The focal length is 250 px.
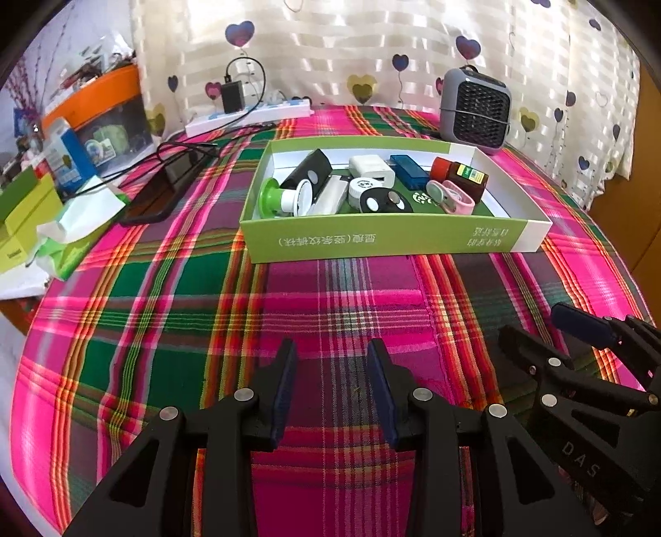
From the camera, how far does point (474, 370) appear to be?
0.380 ft

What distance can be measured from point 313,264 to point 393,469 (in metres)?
0.127

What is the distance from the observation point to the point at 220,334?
0.434ft

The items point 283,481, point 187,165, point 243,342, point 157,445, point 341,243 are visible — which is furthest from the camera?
point 187,165

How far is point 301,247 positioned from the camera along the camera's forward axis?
6.00 inches

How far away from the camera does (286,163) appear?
24.7 cm

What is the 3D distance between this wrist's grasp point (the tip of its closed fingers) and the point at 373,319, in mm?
29

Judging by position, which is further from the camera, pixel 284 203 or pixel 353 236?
pixel 284 203

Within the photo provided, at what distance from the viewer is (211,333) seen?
0.133 meters

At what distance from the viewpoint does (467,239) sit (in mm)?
158

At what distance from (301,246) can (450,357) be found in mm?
107

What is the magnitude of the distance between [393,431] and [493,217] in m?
0.149

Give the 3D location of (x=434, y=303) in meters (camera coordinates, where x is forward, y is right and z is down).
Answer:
(0.144, 0.063, 0.014)

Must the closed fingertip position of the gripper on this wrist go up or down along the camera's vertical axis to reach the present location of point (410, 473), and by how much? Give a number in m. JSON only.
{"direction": "down", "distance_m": 0.052}

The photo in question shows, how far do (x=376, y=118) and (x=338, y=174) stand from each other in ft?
0.903

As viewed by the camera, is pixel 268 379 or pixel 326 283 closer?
pixel 268 379

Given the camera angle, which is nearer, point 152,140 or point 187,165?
point 187,165

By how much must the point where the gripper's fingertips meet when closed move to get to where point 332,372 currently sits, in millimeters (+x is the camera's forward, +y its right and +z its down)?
(-11, 2, 10)

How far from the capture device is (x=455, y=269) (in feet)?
0.529

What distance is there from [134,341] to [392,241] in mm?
180

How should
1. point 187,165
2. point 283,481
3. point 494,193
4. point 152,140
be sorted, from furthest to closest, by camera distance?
point 152,140, point 187,165, point 494,193, point 283,481

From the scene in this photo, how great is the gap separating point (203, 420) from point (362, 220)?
0.123 metres

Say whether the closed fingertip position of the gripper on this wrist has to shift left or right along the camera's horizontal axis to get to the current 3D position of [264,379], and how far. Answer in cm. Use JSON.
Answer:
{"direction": "left", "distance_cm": 2.4}

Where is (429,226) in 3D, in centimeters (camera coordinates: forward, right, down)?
(14.6, 6.1, -3.3)

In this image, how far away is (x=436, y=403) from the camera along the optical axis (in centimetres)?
7.0

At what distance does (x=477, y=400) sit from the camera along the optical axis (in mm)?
105

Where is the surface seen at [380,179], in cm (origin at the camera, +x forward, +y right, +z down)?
(21.3, 4.5, -9.1)
